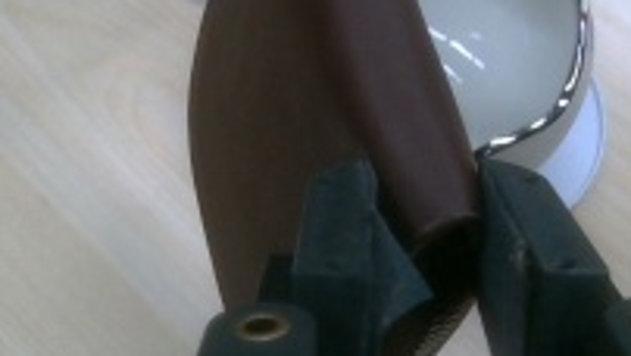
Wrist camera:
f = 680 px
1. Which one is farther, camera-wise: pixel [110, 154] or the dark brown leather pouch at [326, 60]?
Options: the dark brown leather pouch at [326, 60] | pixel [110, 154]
pixel [110, 154]
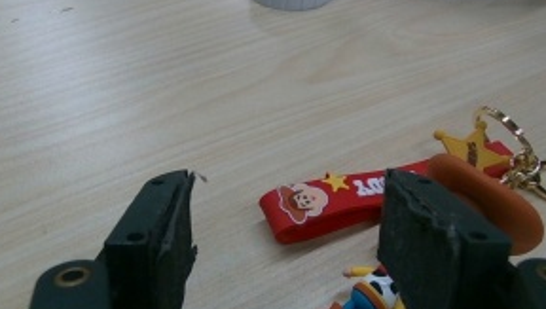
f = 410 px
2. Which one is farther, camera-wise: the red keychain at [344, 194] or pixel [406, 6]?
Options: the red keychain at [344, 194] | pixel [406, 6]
pixel [406, 6]
